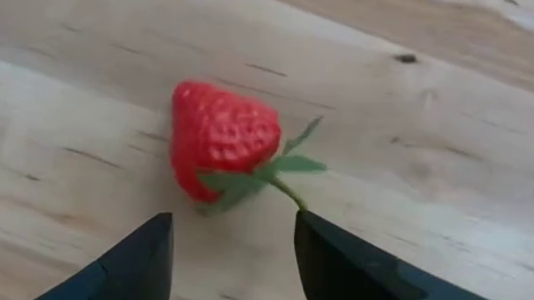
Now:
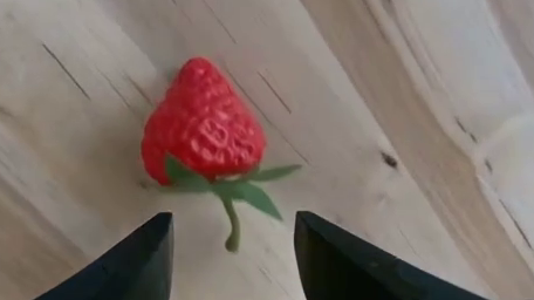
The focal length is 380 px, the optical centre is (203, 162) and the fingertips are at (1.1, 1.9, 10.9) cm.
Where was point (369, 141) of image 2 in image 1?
[374, 54]
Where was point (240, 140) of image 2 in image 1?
[250, 125]
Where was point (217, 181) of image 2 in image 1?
[255, 170]
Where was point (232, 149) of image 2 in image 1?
[248, 137]
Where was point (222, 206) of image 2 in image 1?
[275, 187]
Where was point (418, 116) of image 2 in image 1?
[404, 4]
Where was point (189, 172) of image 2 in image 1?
[226, 178]
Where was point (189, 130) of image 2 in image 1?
[203, 145]
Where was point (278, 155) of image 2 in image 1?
[296, 117]
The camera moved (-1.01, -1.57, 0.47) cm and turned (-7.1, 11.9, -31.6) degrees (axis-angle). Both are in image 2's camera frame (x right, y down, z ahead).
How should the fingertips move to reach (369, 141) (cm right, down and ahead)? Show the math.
Match in image 1: (374, 54)
Lens distortion: small
Without the rotation = (374, 54) rotated by (7.1, -11.9, 31.6) degrees = (333, 96)
Shift in y = 96 - 141 = -45 px
Pixels from centre = 96 - 162 = -66 px
Depth = (focal length * move down - pixels from centre * move ahead) / shift = (380 * (-1.57) - (-66) * 0.47) / (-45) = (-596.6 - (-31.02)) / (-45) = -565.58 / (-45) = 12.6 cm
Right of the camera = (x - centre x) * depth / focal length = (369 - 203) * 12.6 / 380 = 5.5 cm
Down from the camera = (y - centre y) * depth / focal length = (141 - 162) * 12.6 / 380 = -0.7 cm
Offset = (right, down, depth) - fingertips = (5.5, -0.7, 12.6) - (1.1, 1.9, 10.9) = (4.4, -2.6, 1.7) cm
Between the fingers? no
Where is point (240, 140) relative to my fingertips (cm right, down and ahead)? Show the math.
Match in image 1: (250, 125)
Lens distortion: small
Without the rotation = (250, 125) rotated by (7.1, -11.9, 31.6) degrees = (200, 89)
Shift in y = 89 - 140 = -51 px
Pixels from centre = 89 - 162 = -73 px
Depth = (focal length * move down - pixels from centre * move ahead) / shift = (380 * (-1.57) - (-73) * 0.47) / (-51) = (-596.6 - (-34.31)) / (-51) = -562.29 / (-51) = 11.0 cm
Right of the camera = (x - centre x) * depth / focal length = (240 - 203) * 11.0 / 380 = 1.1 cm
Down from the camera = (y - centre y) * depth / focal length = (140 - 162) * 11.0 / 380 = -0.6 cm
Offset = (right, down, depth) - fingertips = (1.1, -0.6, 11.0) - (1.1, 1.9, 10.9) = (0.0, -2.5, 0.1) cm
Between the fingers? no
